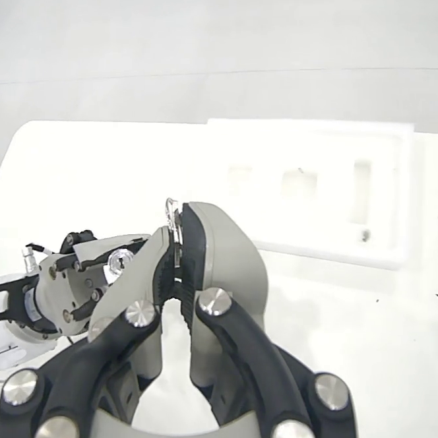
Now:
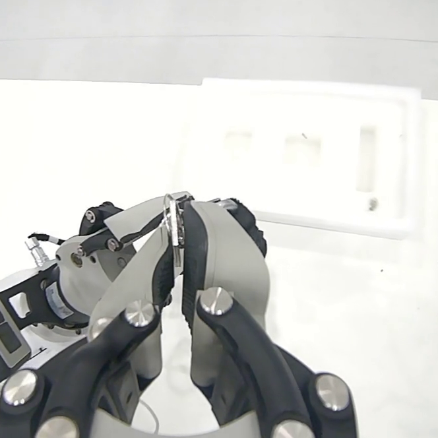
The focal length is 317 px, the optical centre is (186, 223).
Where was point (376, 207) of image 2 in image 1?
[369, 238]
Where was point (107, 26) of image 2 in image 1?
[140, 66]
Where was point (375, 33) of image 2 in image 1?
[397, 63]
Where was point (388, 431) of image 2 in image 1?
out of view
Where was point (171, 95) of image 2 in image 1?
[182, 133]
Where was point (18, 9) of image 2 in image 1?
[63, 53]
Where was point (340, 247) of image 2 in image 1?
[336, 276]
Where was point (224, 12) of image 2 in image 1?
[248, 49]
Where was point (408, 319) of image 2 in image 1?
[404, 350]
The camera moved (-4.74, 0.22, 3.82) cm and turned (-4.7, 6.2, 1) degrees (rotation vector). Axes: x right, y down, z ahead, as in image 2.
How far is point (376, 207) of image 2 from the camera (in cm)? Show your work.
Same point in image 1: (369, 238)
Lens distortion: too large to triangulate
Depth by eye ≈ 40.1 cm
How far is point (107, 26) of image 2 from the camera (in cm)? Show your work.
Same point in image 1: (140, 66)
Lens distortion: too large to triangulate
Depth by eye ≈ 147.7 cm
